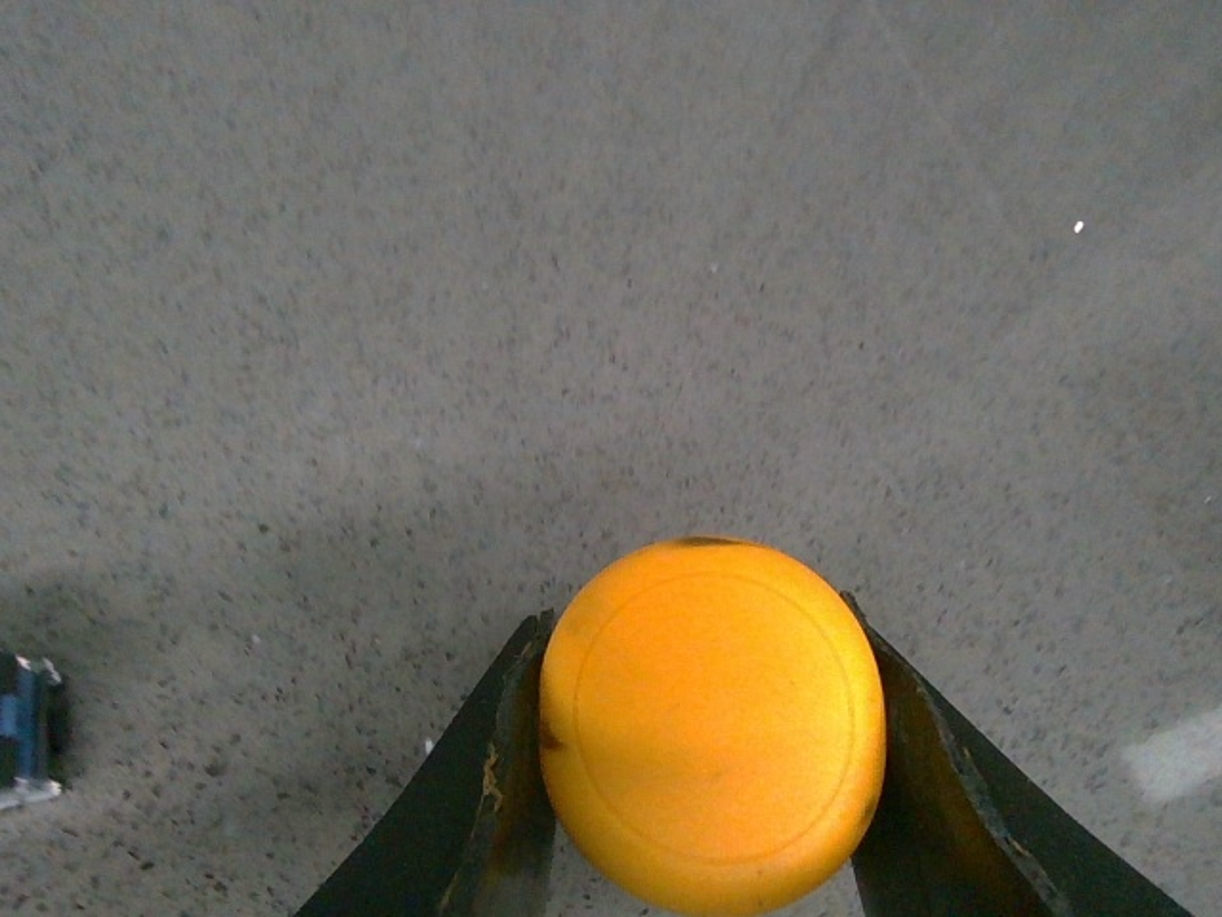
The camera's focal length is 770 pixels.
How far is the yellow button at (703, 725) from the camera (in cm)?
7.9
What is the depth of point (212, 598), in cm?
20.3
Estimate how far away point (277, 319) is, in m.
0.24
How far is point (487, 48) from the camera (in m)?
0.33
